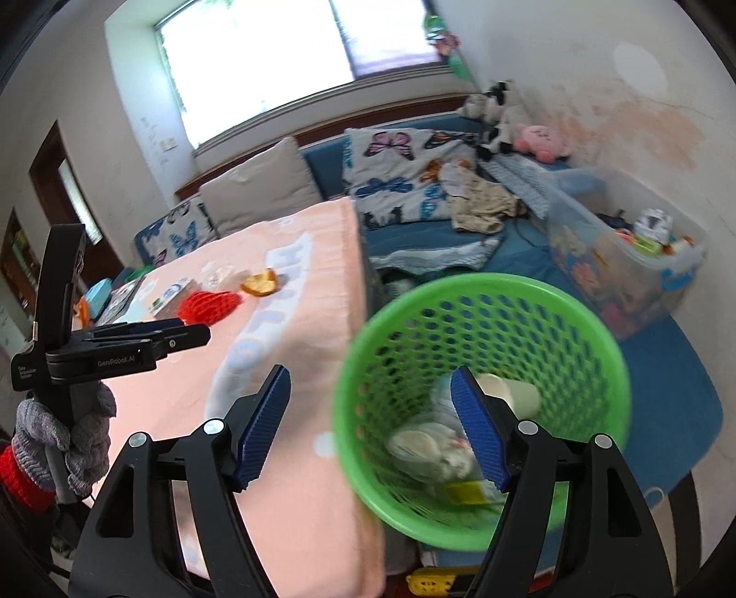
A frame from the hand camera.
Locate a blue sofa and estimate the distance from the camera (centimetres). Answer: x=414, y=239, 98.9 cm
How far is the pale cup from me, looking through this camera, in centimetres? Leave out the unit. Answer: 28.0
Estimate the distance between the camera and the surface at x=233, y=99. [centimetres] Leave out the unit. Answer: 157.7
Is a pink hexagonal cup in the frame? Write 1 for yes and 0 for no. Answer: 0
